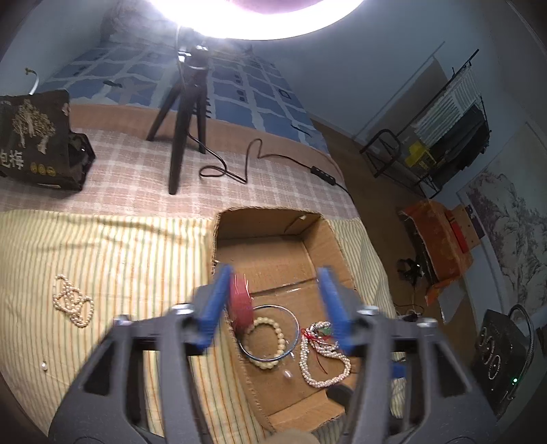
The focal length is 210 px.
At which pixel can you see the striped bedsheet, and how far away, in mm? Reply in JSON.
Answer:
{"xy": [120, 260], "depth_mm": 189}

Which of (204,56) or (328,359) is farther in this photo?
(328,359)

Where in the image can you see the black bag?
[34,147]

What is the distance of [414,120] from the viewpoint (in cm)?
137.8

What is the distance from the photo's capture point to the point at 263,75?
88.4 cm

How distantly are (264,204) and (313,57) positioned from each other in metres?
1.497

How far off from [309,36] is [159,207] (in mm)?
1565

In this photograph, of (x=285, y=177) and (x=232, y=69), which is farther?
(x=232, y=69)

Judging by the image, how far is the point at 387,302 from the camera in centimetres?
36.6

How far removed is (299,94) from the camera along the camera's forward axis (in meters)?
1.527

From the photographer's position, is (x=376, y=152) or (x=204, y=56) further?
(x=376, y=152)

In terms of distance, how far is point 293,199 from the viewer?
400 millimetres

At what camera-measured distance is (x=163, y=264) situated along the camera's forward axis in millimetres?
216

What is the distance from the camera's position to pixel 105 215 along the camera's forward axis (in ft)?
0.658

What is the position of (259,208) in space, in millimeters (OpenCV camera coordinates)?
(-17, -8, 251)

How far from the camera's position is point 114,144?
0.262m

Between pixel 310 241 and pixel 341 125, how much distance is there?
188.4 centimetres

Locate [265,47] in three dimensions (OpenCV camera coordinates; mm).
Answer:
(-56, -1170, 1133)

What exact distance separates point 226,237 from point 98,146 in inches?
10.57
